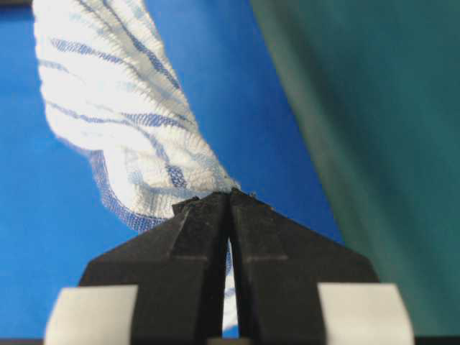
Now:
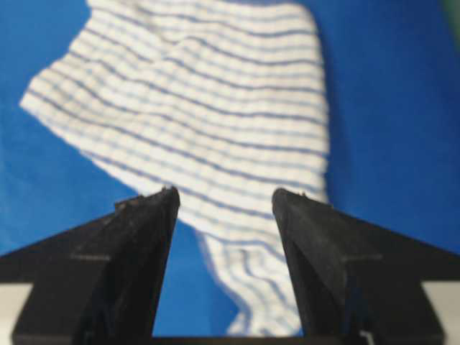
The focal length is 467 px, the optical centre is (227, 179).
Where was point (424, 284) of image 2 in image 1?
on the gripper
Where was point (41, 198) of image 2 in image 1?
out of view
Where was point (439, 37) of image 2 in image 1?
[295, 158]
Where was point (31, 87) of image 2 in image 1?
out of view
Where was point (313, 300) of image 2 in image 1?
on the gripper
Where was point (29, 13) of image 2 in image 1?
out of view
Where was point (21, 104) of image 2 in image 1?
out of view
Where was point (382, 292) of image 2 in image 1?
on the gripper
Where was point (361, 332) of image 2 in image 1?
on the gripper
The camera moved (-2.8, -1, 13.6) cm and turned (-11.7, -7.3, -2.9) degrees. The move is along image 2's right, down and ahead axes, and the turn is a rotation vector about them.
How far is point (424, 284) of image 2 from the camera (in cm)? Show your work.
Match in image 1: it moves with the camera, so can't triangulate
Estimated depth ≈ 7.8 cm
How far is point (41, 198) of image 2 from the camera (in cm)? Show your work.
Match in image 1: out of view, so can't triangulate
Estimated depth ≈ 34.9 cm
